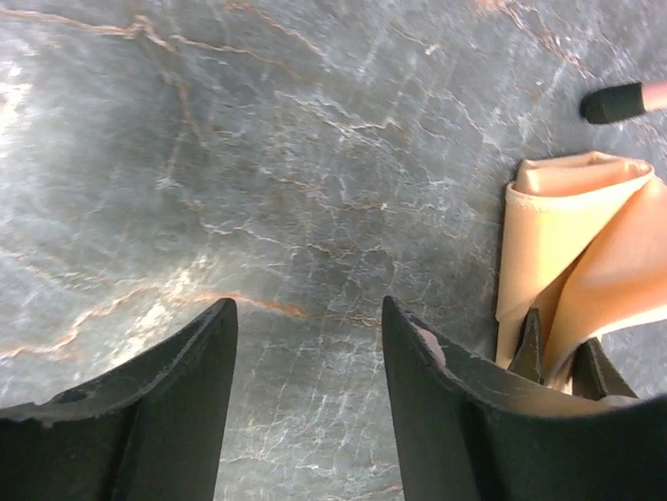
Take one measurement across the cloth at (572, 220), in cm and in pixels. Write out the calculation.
Physical size ≈ 9.5 cm
Endpoints: (544, 161), (624, 327)
Size in the image = √((624 − 544)² + (327 − 161)²) = 184 px
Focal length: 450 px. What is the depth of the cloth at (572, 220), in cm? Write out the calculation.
Depth = focal length × physical size ÷ size in the image = 450 × 9.5 ÷ 184 = 23.2 cm
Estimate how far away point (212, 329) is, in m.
0.114
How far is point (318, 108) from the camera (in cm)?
18.5
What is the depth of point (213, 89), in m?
0.166
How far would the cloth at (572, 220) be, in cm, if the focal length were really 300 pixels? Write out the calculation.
Depth = focal length × physical size ÷ size in the image = 300 × 9.5 ÷ 184 = 15.5 cm
